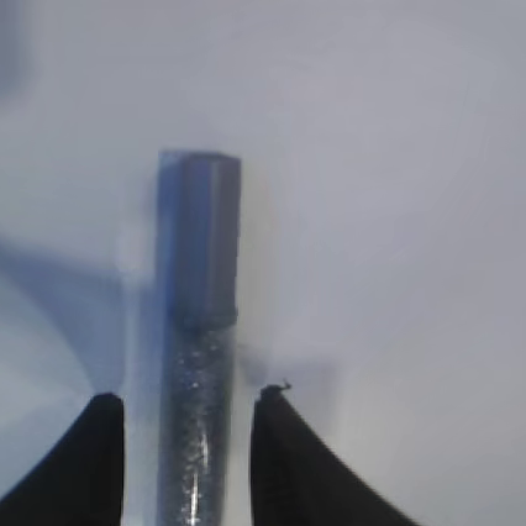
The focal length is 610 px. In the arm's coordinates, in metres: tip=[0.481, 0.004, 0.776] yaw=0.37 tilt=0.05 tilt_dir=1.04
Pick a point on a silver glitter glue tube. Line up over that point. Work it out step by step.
Silver glitter glue tube: pixel (200, 310)
Going straight down, the gripper lands at: (188, 421)
Error right in the image: about 0.002 m
Error up in the image: about 0.025 m
Image right, in the arm's axes = (cos(yaw), sin(yaw)) = (cos(0.37), sin(0.37)) = (0.932, 0.362)
Image up, in the arm's axes = (-sin(yaw), cos(yaw)) = (-0.362, 0.932)
Move = error right * image right + error up * image up = 0.002 * (0.932, 0.362) + 0.025 * (-0.362, 0.932) = (-0.007, 0.024) m
Target = tip + move = (0.481, 0.004) + (-0.007, 0.024) = (0.474, 0.028) m
Distance to move = sqrt((-0.007)^2 + 0.024^2) = 0.025 m
Lined up to begin with (within 0.02 m)? 0.025 >= 0.02, so no
